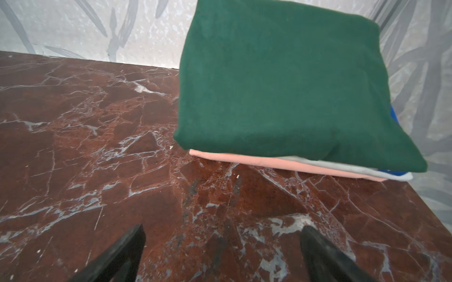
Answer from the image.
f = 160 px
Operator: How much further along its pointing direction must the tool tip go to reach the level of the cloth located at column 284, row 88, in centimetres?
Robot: 11.1 centimetres.
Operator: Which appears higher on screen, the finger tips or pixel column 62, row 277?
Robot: The finger tips.
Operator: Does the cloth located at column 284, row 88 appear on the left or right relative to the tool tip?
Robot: Right.
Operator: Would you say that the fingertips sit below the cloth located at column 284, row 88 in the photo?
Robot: Yes.
